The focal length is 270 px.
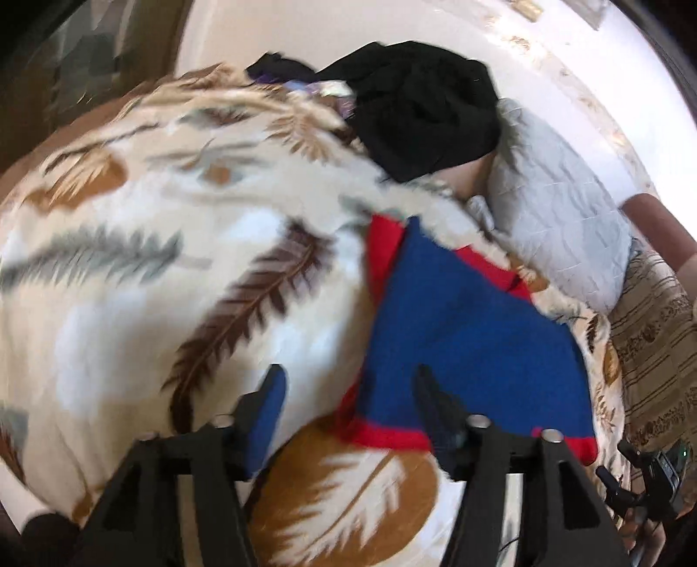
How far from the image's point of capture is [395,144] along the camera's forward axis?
0.449 metres

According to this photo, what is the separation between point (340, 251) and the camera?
0.865ft

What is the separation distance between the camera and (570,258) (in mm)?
433

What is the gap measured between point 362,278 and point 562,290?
0.523 meters

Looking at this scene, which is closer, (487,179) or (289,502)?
(289,502)

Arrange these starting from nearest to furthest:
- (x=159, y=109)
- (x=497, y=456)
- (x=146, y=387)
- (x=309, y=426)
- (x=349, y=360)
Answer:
1. (x=497, y=456)
2. (x=146, y=387)
3. (x=309, y=426)
4. (x=349, y=360)
5. (x=159, y=109)

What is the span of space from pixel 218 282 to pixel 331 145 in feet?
1.154

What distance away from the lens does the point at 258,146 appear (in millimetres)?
319

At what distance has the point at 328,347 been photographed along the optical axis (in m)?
0.198

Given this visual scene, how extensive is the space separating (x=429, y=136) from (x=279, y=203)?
37.9 cm

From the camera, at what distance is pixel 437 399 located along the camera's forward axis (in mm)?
90

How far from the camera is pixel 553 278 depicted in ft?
1.499

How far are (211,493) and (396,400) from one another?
0.447ft

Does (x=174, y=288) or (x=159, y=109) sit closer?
(x=174, y=288)

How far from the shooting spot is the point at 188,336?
151 mm

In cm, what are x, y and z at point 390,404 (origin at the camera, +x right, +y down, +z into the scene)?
(2.7, 6.7, 16.2)

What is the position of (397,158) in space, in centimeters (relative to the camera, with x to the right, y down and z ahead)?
(9.2, -26.8, 45.1)
